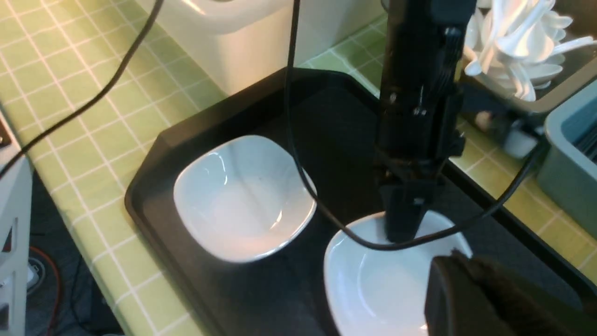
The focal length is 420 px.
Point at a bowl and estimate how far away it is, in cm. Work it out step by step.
Position in the image: (243, 201)
Endpoints: (187, 229), (297, 173)
Apparent span = √((297 − 187)² + (229 − 173)²) = 123 px
True span ≈ 12.1 cm
Distance = focal length × true span / apparent span = 420 × 12.1 / 123 = 41.3 cm
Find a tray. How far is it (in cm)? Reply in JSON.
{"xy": [260, 297], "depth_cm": 38.6}
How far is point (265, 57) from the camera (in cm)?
44.8
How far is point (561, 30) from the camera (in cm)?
48.7
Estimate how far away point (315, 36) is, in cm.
49.4
